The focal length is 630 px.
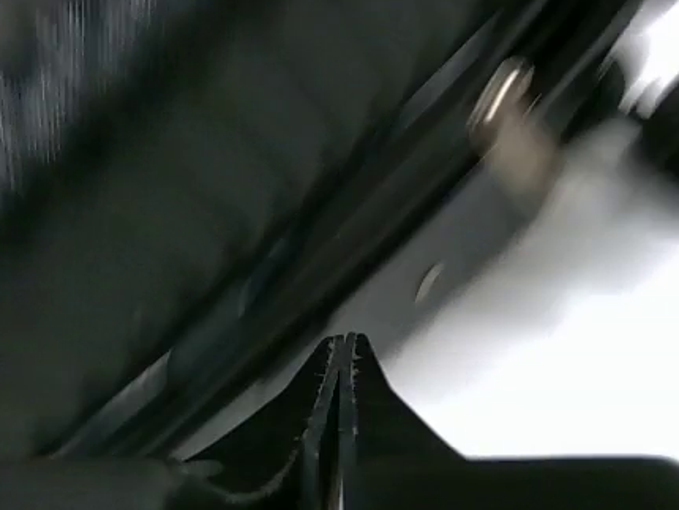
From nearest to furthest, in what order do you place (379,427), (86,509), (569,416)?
(86,509) < (379,427) < (569,416)

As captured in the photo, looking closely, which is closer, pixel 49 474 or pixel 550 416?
pixel 49 474

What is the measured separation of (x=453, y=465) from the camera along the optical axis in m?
0.033

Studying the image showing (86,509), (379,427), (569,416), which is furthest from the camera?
(569,416)

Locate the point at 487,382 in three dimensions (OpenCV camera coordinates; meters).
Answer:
(0.065, 0.056, 0.269)

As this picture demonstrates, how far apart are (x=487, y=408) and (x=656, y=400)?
0.067 m

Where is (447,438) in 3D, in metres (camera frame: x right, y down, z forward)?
(0.047, 0.080, 0.268)

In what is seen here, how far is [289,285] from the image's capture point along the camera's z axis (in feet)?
0.583

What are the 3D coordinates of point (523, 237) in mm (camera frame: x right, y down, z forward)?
(85, -8, 285)

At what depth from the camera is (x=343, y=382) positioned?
0.110 meters

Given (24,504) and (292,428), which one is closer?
(24,504)

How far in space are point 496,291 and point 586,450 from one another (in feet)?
0.255

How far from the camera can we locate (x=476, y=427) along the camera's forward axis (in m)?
0.265

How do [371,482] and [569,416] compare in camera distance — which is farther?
[569,416]

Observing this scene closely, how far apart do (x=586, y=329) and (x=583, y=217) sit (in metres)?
0.052

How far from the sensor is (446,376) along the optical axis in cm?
27.8

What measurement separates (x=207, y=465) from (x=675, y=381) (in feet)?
0.727

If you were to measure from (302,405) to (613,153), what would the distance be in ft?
0.771

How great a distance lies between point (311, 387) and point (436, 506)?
0.254 feet

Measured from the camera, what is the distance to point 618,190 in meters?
0.274

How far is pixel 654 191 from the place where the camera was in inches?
10.50

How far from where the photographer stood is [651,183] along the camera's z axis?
0.268m

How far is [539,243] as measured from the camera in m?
0.281
